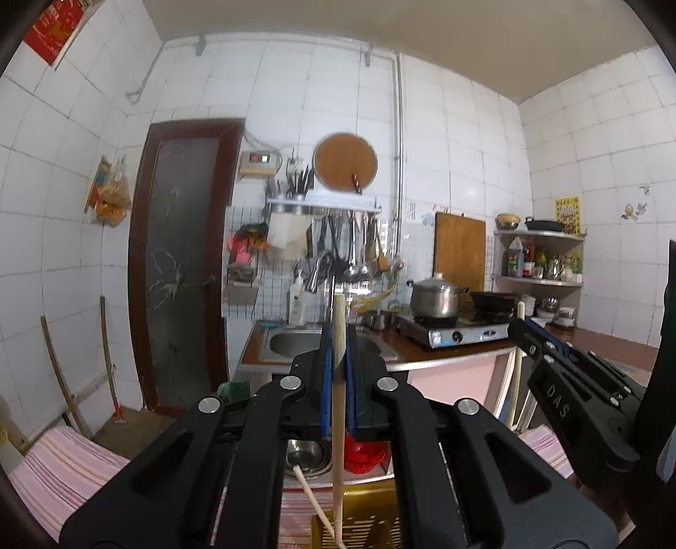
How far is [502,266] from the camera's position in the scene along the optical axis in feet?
5.33

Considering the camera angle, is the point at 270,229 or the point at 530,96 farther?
the point at 530,96

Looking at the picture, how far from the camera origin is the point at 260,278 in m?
1.33

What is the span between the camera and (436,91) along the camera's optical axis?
4.957 ft

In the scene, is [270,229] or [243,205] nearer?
[270,229]

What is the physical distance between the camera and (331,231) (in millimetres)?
1329

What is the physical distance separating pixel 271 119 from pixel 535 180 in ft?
6.95

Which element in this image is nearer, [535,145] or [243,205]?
[243,205]

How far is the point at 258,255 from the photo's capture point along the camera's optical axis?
132.4 cm

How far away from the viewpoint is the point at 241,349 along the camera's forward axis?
1.33 meters

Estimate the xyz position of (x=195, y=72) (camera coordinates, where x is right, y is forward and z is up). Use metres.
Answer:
(-0.940, 1.165, 1.298)

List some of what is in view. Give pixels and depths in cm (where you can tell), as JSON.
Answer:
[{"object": "upright pale wooden utensil handle", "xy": [338, 406]}, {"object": "yellow slotted holder", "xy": [363, 520]}, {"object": "brown door", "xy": [181, 262], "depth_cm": 126.6}, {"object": "sink", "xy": [295, 341], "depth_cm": 106.4}]

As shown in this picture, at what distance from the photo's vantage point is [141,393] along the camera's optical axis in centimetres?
121.0

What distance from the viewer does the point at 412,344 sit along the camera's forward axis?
1089mm

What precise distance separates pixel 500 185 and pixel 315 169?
140.2 centimetres

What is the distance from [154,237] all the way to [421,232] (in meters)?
1.58

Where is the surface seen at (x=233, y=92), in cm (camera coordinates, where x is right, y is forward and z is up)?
(-63.7, 123.8, 108.2)

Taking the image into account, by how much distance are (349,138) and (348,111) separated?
0.678 ft
